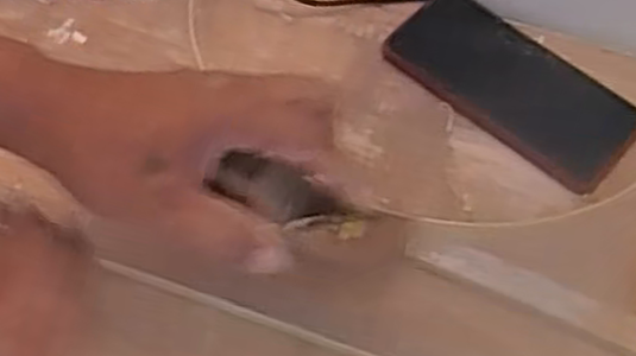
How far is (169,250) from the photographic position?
0.482 metres

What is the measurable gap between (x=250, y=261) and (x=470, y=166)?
0.185 m

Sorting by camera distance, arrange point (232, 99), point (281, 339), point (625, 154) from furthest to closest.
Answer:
point (625, 154) → point (281, 339) → point (232, 99)

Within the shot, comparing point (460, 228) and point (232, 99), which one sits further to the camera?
point (460, 228)

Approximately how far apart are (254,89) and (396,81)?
0.598 feet

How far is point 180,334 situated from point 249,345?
36 millimetres

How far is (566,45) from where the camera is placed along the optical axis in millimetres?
594

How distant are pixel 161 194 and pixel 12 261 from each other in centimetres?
7.2

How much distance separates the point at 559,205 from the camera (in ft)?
1.702

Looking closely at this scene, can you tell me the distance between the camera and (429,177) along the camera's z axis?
0.535 metres

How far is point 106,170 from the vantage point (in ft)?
1.254

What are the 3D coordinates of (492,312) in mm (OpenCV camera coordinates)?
(92, 71, 482)

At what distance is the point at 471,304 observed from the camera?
0.484 m

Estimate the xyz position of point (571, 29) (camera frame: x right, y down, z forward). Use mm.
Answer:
(164, -97, 591)

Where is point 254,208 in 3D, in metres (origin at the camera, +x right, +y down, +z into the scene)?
(-0.028, 0.013, 0.405)

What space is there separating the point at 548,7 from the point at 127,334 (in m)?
0.331

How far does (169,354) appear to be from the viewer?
1.530 ft

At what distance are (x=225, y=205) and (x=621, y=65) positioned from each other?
31.0 centimetres

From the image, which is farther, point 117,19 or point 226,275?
point 117,19

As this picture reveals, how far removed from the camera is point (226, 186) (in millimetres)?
405

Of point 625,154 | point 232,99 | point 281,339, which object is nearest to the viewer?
point 232,99

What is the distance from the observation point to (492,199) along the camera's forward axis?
0.528 metres

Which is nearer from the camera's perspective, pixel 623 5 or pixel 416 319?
pixel 416 319
